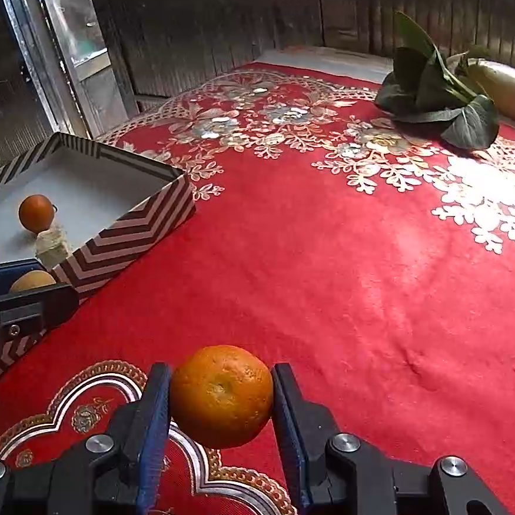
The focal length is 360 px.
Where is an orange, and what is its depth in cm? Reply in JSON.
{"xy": [222, 392], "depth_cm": 10.3}
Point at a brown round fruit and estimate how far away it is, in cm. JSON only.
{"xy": [36, 211], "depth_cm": 27.5}
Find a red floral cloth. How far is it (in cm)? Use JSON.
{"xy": [487, 306], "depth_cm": 17.1}
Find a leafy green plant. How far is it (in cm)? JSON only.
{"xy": [418, 91], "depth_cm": 27.8}
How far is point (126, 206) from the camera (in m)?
0.288
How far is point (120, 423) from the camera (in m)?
0.089
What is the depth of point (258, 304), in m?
0.205
